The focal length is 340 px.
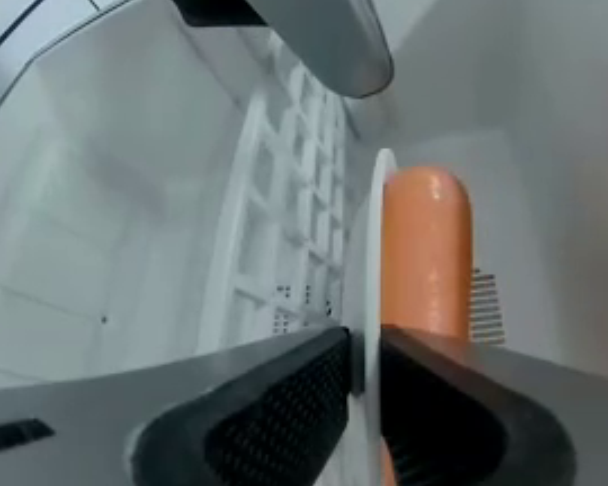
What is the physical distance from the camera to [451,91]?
0.747 feet

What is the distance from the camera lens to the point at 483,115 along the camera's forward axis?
244mm

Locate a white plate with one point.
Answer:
(377, 244)

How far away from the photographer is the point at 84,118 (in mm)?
283

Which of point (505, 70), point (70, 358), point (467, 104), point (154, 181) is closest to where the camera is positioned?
point (505, 70)

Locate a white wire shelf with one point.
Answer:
(293, 174)

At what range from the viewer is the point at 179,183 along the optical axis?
367 millimetres

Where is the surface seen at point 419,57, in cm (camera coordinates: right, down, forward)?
(8.0, -13.0, 20.6)

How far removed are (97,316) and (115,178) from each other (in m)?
0.137

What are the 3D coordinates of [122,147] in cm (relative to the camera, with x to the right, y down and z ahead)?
(-18.6, -8.9, 32.3)

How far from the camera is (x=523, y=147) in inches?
8.79

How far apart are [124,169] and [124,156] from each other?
0.016 metres

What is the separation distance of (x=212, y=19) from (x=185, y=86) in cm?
13.2

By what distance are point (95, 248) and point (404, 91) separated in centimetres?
32.2

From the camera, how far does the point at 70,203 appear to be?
11.73 inches

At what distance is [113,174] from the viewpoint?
33.3cm

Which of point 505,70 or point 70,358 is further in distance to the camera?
point 70,358

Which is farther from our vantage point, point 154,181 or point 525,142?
point 154,181

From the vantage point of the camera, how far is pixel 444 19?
17.5cm
